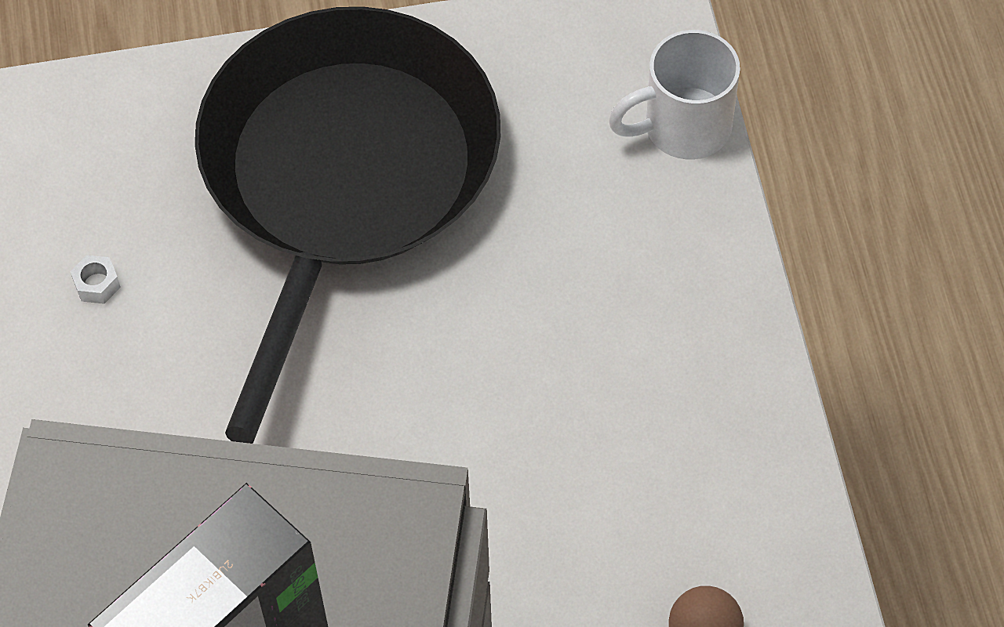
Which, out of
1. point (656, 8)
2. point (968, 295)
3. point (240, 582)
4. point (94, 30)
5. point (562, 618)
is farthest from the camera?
point (94, 30)

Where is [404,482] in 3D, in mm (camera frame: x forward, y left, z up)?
(1191, 50, -86)

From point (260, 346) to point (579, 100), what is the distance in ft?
1.17

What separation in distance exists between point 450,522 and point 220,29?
1.97 metres

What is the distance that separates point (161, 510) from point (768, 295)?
737 millimetres

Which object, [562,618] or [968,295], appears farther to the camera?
[968,295]

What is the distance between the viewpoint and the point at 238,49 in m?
1.87

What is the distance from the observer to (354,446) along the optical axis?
68.79 inches

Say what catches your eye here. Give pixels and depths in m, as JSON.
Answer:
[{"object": "mug", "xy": [690, 78], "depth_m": 1.887}, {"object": "pan", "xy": [341, 153], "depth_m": 1.871}]

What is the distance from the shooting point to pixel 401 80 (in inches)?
74.99

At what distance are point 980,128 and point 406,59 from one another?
50.11 inches

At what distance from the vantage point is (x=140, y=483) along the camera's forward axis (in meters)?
1.19

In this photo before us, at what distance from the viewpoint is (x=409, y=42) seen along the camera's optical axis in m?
1.89

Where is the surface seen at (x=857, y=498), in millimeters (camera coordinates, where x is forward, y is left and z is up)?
(2723, -414, -216)

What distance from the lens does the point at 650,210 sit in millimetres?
1846

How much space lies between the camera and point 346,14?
6.205 ft

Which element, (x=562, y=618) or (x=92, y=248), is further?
(x=92, y=248)

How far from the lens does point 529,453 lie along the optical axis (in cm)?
174.3
